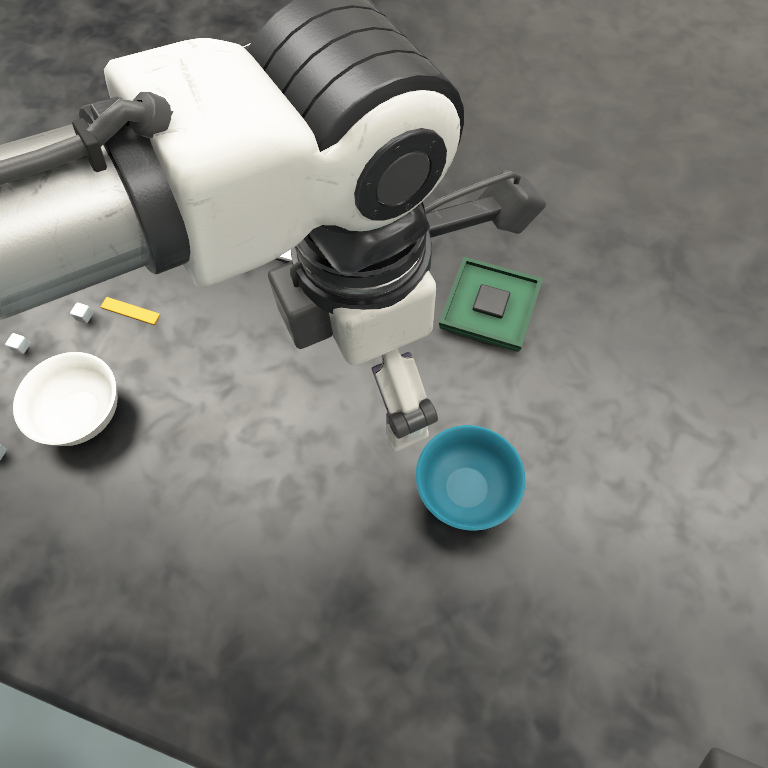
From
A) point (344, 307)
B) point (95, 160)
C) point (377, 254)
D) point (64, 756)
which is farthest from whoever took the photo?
point (64, 756)

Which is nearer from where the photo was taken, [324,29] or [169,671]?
[324,29]

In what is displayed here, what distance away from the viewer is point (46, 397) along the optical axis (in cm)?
60.6

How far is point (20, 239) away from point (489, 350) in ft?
1.583

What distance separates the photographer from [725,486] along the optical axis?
1.874 ft

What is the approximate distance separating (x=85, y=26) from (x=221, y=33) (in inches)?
6.84

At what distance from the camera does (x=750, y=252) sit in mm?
675

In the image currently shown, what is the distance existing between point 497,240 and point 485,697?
42.6cm

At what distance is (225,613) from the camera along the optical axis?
53.4cm

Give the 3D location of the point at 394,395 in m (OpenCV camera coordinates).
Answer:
(0.006, 0.006, 0.378)

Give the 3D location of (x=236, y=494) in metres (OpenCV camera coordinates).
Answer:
(-0.127, 0.095, 0.576)

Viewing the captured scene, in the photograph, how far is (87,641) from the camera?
527 millimetres

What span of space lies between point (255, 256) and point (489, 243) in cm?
47.9

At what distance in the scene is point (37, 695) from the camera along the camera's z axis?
0.514 m

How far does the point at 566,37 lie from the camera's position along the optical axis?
0.816 meters

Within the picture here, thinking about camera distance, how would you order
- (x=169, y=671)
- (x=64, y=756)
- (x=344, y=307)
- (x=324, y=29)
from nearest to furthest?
(x=324, y=29) < (x=344, y=307) < (x=169, y=671) < (x=64, y=756)

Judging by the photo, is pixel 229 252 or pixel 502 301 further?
pixel 502 301

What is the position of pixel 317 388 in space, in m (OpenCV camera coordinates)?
(-0.061, 0.004, 0.618)

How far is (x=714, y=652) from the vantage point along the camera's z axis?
0.515 metres

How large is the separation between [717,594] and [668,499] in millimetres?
81

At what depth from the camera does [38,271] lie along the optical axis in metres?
0.202

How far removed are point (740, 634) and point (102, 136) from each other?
0.552 m

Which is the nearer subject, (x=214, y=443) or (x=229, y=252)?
(x=229, y=252)
